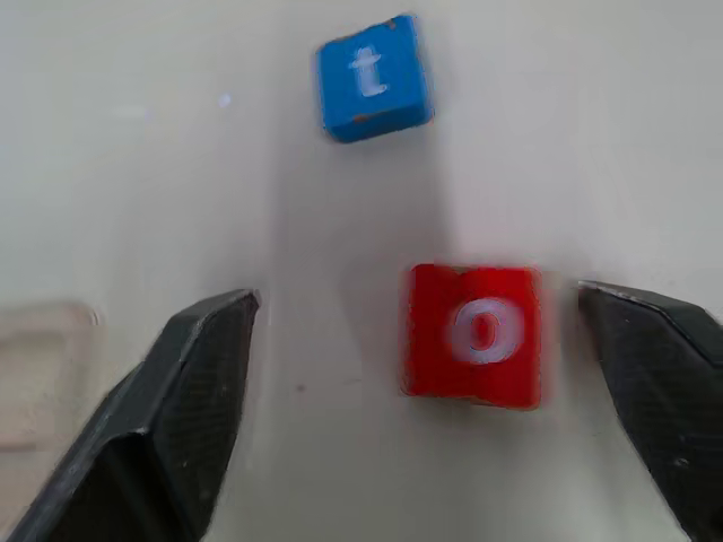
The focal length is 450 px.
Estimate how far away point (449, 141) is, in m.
0.12
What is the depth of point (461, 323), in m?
0.09
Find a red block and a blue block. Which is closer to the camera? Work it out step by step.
Red block: pixel (472, 324), depth: about 9.2 cm
Blue block: pixel (373, 81), depth: about 11.7 cm
Compare the depths: 9.2 < 11.7
Closer to the camera: red block
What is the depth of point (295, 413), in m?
0.10
